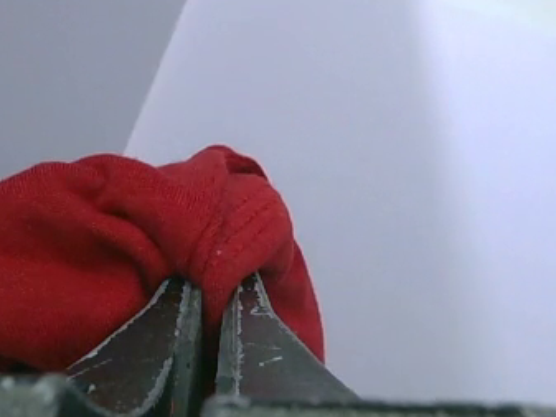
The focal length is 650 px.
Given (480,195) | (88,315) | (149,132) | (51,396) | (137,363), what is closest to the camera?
(51,396)

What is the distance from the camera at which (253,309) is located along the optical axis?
10.9 centimetres

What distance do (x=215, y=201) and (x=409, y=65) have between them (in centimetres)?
48.4

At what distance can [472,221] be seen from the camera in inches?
21.70

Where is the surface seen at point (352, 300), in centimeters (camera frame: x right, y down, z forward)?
(6.6, 8.3, 58.5)

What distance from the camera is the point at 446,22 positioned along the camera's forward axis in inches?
22.21

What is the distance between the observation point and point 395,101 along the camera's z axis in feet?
1.884

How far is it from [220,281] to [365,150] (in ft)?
1.567

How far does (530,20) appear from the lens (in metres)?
0.547

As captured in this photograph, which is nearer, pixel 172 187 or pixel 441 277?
pixel 172 187

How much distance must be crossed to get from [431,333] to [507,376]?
0.068 metres

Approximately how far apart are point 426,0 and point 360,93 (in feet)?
0.324

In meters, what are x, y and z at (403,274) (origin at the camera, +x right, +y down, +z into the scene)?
(0.109, 0.057, 0.571)

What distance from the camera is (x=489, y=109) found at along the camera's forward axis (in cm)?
55.1

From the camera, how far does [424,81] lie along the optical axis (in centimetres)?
56.7

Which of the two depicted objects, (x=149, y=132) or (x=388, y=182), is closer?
(x=388, y=182)

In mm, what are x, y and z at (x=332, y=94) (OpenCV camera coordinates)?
(49, -104, 590)

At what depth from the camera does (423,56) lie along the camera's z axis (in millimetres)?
569

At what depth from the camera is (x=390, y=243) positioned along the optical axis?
575mm

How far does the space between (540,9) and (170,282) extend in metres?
0.522

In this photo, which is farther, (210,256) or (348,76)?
(348,76)

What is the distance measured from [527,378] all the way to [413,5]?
32.9 centimetres

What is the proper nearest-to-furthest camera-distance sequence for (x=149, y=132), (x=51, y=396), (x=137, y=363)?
(x=51, y=396)
(x=137, y=363)
(x=149, y=132)
